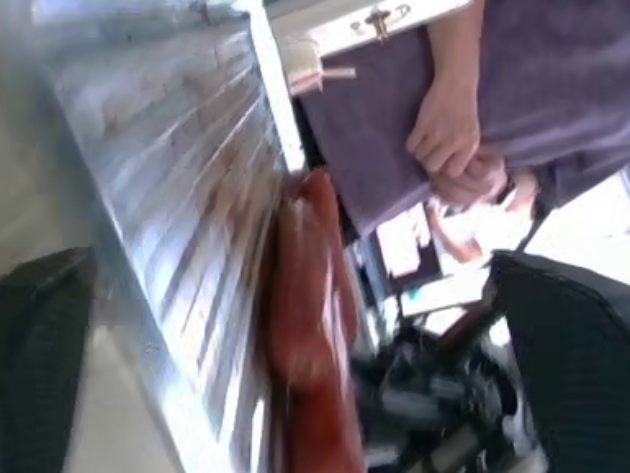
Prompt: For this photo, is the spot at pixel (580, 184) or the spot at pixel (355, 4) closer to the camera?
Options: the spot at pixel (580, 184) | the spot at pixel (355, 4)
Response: the spot at pixel (355, 4)

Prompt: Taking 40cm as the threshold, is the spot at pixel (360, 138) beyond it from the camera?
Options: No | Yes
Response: Yes

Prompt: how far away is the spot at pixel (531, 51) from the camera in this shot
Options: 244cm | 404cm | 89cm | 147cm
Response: 89cm

